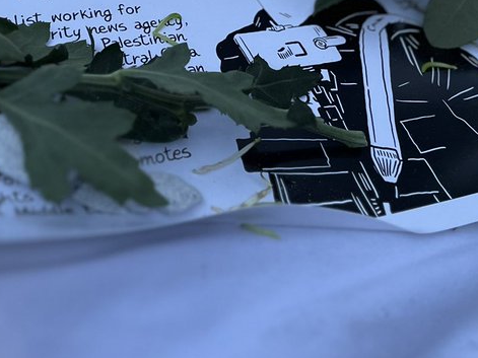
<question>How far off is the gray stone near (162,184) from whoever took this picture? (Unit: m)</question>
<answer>0.475 m</answer>
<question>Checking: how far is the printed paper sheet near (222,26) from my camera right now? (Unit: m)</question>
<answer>0.543 m</answer>
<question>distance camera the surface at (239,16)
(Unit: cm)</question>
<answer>54.9 cm</answer>
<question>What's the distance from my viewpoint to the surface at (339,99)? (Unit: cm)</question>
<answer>52.8 cm</answer>
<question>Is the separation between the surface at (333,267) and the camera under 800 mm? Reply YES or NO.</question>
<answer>YES</answer>
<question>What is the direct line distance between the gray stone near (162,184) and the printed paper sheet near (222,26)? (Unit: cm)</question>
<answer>8.6 cm</answer>
